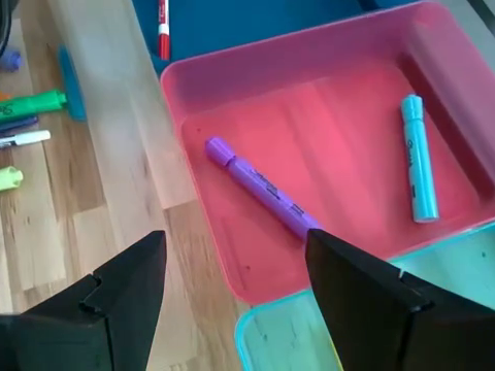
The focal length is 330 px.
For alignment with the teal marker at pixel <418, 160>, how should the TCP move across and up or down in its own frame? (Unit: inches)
Shift 6.7 inches right and 1.0 inches down.

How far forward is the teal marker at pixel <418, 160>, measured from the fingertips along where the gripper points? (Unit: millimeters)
183 millimeters forward.

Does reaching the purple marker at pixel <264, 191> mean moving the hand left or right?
Going by the photo, right.

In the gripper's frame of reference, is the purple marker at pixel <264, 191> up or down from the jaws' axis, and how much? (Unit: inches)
You'd move 1.8 inches down.

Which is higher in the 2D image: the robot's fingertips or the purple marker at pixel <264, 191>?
The purple marker at pixel <264, 191> is higher in the 2D image.

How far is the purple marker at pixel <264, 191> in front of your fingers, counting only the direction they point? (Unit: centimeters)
16.2 centimeters forward.

